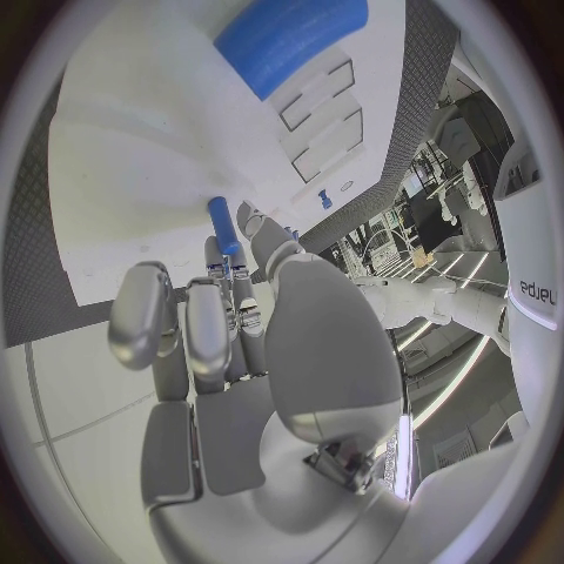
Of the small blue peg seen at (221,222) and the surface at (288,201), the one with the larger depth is the surface at (288,201).
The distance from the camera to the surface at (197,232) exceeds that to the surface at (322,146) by forty-five millimetres.
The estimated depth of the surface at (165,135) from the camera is sixty-one millimetres.
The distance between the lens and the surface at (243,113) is eighty millimetres.
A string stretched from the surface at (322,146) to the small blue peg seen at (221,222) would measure ninety-nine millimetres.
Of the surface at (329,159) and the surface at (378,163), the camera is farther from the surface at (378,163).
